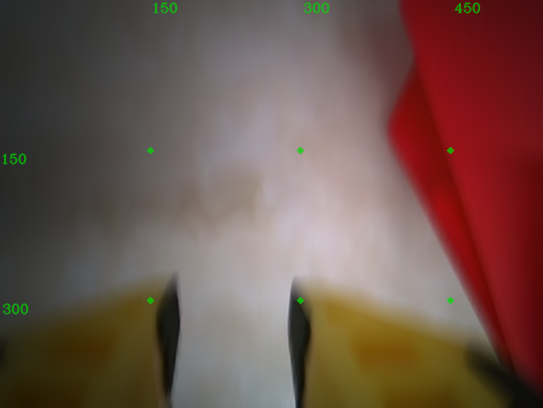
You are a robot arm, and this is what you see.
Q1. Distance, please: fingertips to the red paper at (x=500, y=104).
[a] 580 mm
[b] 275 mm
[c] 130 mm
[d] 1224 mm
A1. c

